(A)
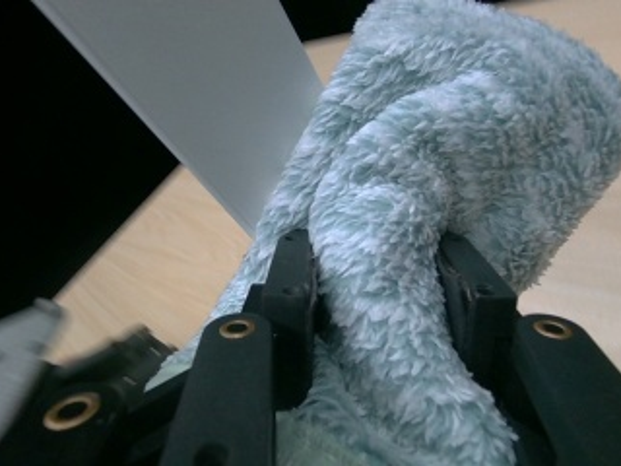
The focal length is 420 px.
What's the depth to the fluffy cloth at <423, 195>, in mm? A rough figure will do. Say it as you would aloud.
Eighty-four millimetres
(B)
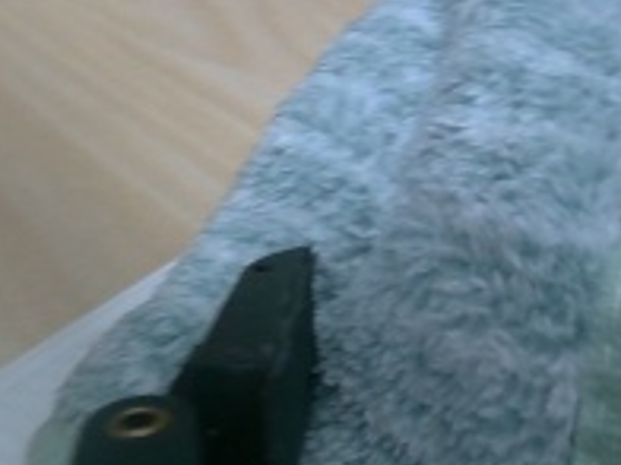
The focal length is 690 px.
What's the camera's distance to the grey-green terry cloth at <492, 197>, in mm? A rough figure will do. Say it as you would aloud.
Eighty-one millimetres
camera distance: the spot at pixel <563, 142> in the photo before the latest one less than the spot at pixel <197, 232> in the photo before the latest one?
Yes
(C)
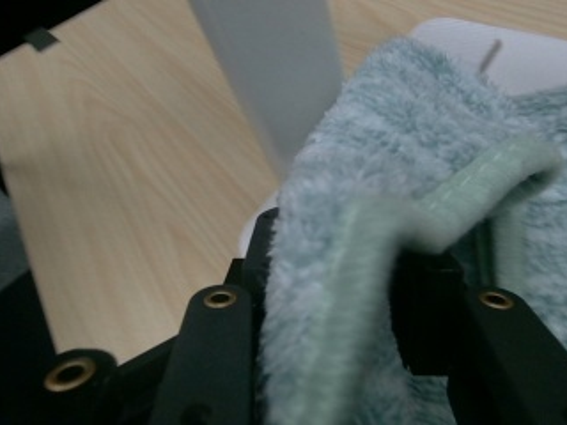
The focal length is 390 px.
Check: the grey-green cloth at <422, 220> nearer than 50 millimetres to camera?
No
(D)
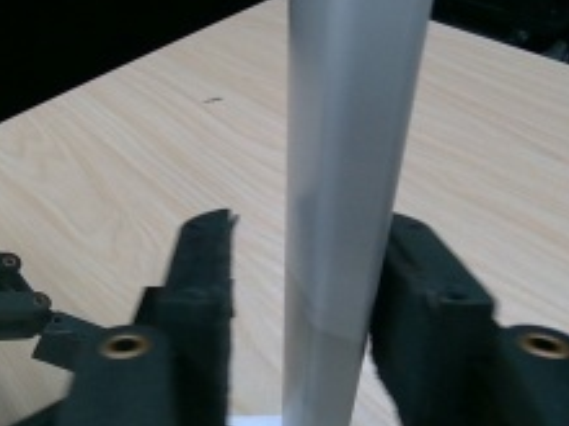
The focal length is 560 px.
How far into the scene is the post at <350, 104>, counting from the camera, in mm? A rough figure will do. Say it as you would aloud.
Sixty-one millimetres
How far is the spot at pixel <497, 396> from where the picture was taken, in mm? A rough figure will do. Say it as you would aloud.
Seventy millimetres
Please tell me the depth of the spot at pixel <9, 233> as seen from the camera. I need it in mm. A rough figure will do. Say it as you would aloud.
Three hundred forty-five millimetres
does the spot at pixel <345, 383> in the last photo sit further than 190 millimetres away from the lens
No
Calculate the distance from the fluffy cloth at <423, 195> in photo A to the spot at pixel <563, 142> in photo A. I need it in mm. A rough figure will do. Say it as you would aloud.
Thirty-four millimetres
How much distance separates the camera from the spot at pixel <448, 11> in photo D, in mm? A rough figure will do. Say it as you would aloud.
One thousand eight hundred sixty-seven millimetres
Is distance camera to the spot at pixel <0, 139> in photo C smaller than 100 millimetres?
No
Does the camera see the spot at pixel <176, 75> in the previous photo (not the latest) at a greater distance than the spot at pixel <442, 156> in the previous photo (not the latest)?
Yes
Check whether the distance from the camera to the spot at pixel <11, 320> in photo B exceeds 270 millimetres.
No
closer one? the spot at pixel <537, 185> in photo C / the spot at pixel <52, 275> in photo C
The spot at pixel <537, 185> in photo C
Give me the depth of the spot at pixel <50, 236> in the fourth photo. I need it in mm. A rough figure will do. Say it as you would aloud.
Three hundred forty-two millimetres
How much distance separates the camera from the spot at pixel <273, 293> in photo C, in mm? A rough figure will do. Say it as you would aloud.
Seventy-three millimetres
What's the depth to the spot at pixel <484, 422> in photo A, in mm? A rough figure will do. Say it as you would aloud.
Sixty-three millimetres
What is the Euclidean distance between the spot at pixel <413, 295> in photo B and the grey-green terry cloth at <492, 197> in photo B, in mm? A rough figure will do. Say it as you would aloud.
Fifteen millimetres
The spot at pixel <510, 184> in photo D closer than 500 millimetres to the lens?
Yes
